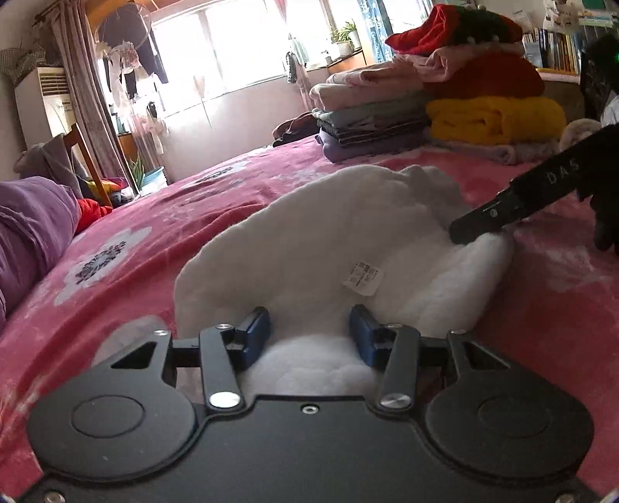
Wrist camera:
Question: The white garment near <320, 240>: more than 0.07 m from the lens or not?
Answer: yes

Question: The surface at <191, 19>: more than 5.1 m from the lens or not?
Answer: no

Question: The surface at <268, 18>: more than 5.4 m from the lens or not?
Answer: no

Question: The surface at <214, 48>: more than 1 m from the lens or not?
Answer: yes

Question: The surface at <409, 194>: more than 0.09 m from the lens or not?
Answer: yes

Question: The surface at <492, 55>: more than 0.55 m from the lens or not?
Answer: no

